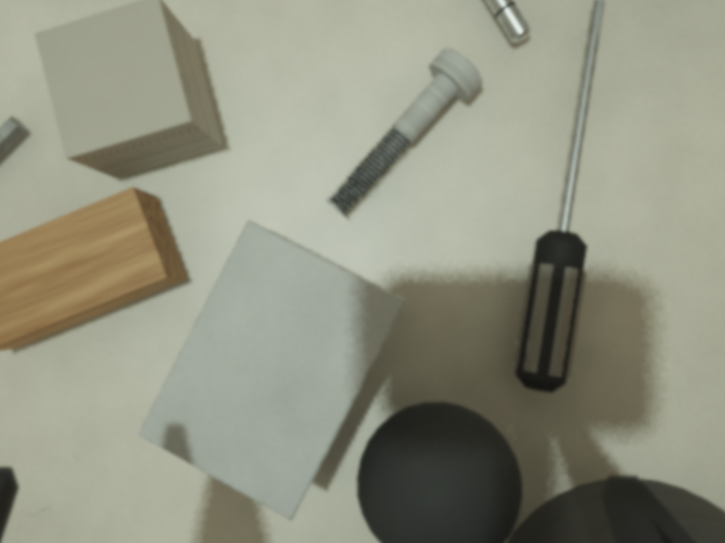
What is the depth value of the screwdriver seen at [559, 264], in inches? 8 inches
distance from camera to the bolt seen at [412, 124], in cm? 21 centimetres
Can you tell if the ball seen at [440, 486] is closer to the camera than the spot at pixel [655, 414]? yes
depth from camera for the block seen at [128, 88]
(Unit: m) 0.19 metres
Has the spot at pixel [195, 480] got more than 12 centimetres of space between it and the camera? yes
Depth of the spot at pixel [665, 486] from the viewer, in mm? 210 millimetres
